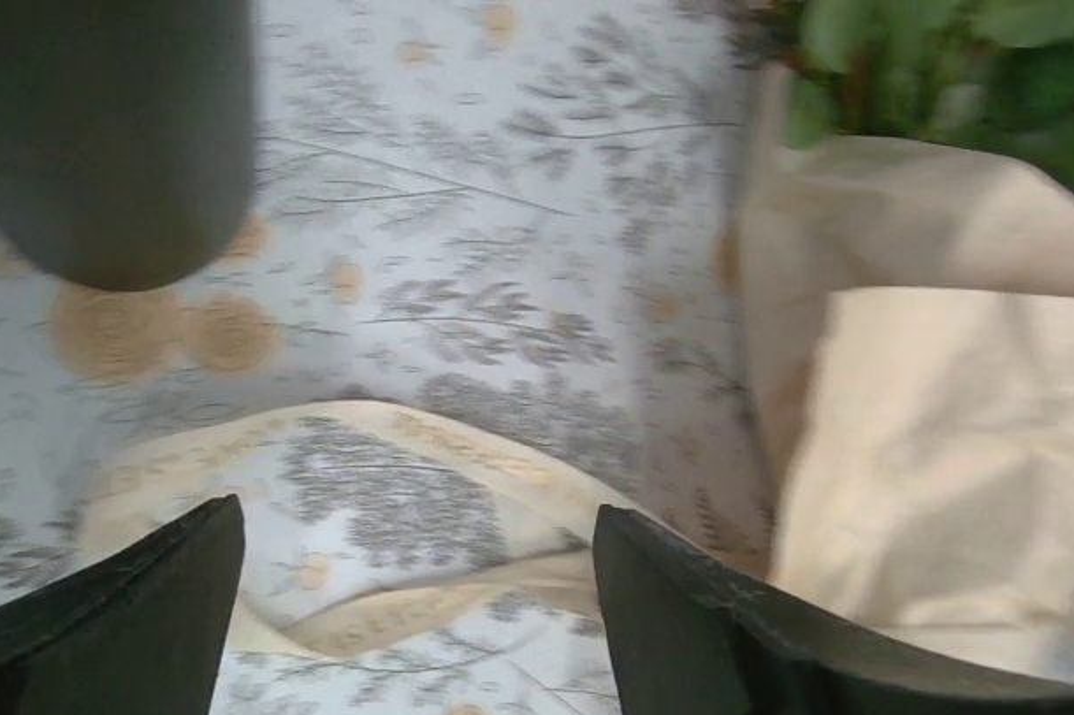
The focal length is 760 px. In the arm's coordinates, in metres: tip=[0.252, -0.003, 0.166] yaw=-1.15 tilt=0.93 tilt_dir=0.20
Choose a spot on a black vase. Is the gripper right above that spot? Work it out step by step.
Black vase: pixel (76, 101)
Spot straight below the gripper: (313, 486)
Offset right in the picture ≈ -0.064 m
Offset up in the picture ≈ 0.079 m
Picture right, in the arm's axes = (cos(yaw), sin(yaw)) = (cos(-1.15), sin(-1.15)) = (0.408, -0.913)
Picture up, in the arm's axes = (-sin(yaw), cos(yaw)) = (0.913, 0.408)
Move = offset right · picture right + offset up · picture up = -0.064 · (0.408, -0.913) + 0.079 · (0.913, 0.408) = (0.046, 0.091) m
Target = tip + move = (0.252, -0.003) + (0.046, 0.091) = (0.298, 0.088) m
Length of the move = √(0.046² + 0.091²) = 0.102 m
Lined up (within 0.02 m)? 0.102 ≥ 0.02, so no
